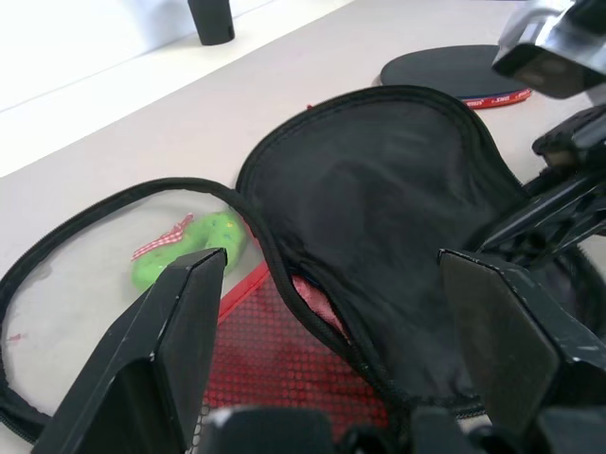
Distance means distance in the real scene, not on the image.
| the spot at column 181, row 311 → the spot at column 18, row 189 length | 355 mm. |
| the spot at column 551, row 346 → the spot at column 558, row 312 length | 9 mm. |
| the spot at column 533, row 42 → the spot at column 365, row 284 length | 129 mm. |
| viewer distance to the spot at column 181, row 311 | 68 mm. |
